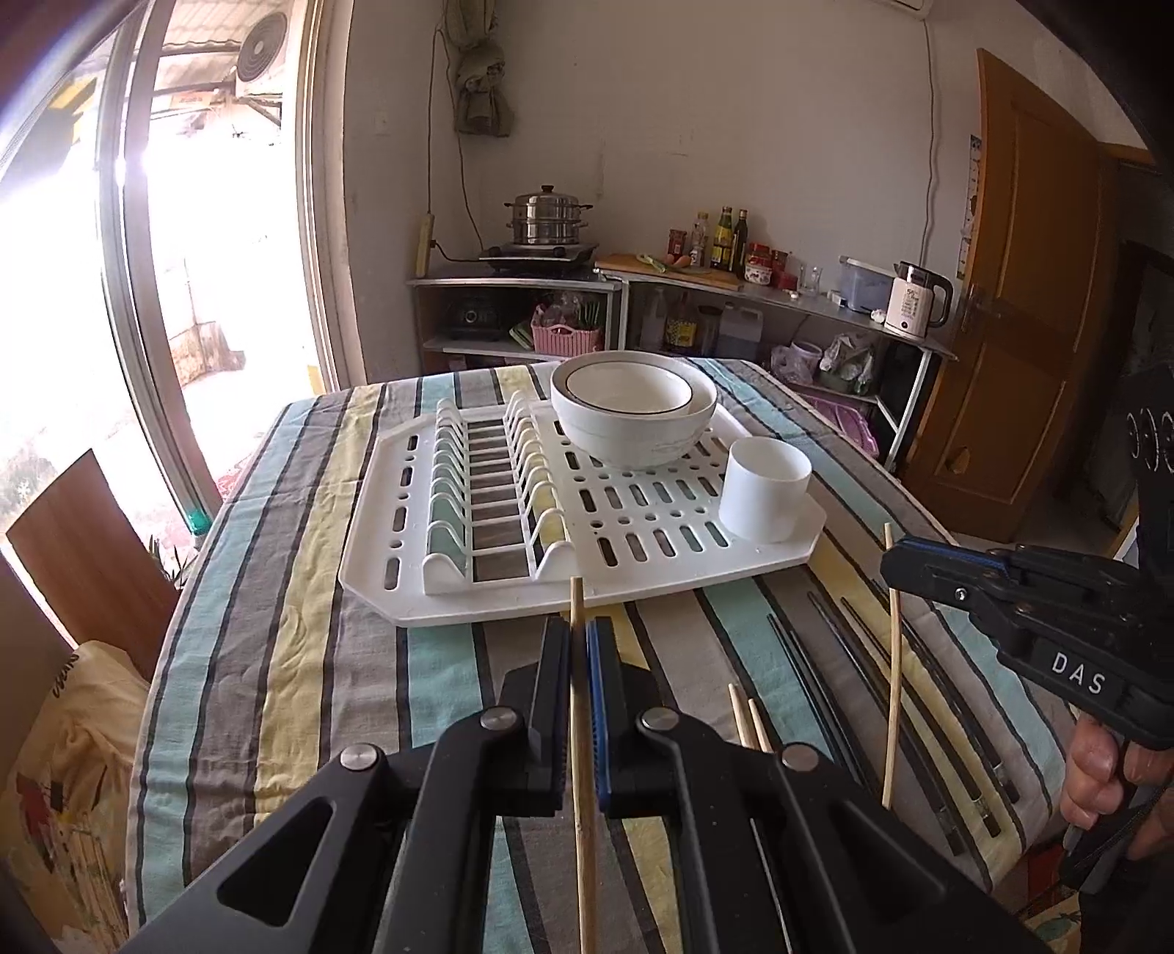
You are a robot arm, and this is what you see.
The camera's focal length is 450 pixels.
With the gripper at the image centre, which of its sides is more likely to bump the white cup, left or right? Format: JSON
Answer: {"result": "right"}
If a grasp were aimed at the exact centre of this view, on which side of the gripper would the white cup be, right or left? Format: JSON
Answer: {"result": "right"}
